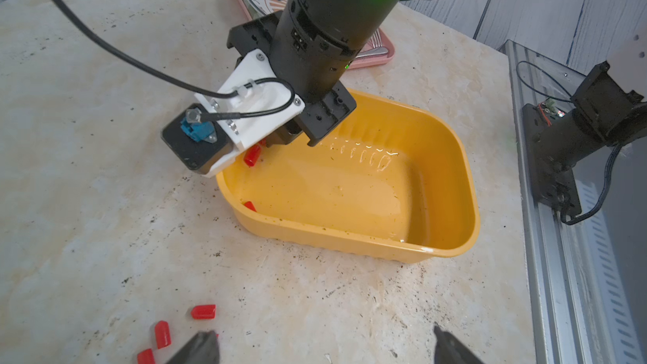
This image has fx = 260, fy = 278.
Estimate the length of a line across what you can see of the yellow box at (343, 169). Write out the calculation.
Actual span ≈ 21.8 cm
Edges: (261, 154), (475, 194)
Apparent span = √((475 − 261)² + (194 − 154)²) = 218 px
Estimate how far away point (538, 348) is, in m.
0.270
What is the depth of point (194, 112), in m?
0.150
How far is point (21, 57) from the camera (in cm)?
28.3
